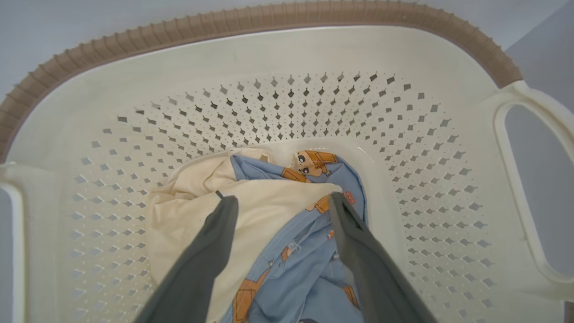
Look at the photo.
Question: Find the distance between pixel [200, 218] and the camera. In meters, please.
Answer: 0.209

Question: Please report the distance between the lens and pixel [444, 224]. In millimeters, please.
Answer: 185

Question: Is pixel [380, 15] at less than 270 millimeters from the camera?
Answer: yes

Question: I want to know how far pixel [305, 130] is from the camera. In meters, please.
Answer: 0.244

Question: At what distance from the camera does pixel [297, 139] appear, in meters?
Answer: 0.254

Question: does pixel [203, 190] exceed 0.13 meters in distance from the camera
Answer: yes

